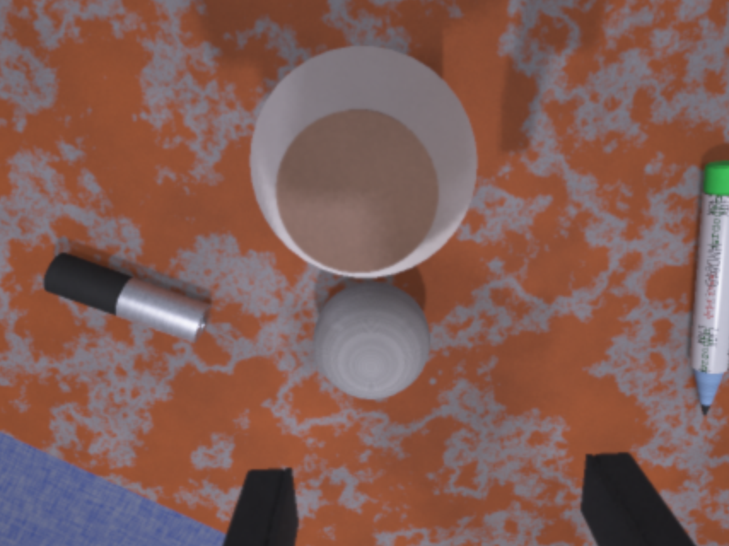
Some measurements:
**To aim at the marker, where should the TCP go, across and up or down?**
131 mm to the right; 10 mm up.

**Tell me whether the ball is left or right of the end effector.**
Left.

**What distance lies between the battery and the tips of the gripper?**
167 mm.

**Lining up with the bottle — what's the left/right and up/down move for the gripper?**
16 mm to the left; 69 mm up.

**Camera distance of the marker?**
227 mm.

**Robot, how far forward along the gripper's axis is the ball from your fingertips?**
87 mm.

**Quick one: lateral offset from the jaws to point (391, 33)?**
7 mm to the left.

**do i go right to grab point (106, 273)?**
No.

